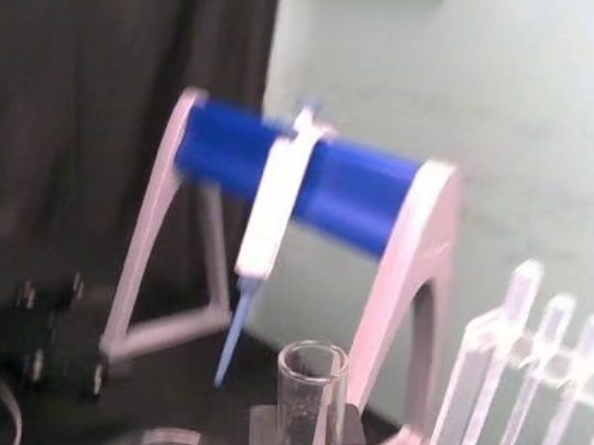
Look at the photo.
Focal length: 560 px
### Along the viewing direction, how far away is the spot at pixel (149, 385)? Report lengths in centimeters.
54.0 cm

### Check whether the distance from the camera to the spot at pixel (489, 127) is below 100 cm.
yep

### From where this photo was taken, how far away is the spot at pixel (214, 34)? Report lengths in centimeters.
86.7 cm

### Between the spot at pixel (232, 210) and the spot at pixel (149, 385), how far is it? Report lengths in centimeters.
47.4 cm

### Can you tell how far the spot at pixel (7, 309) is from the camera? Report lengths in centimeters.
39.8 cm

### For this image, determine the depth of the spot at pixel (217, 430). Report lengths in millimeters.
498 mm

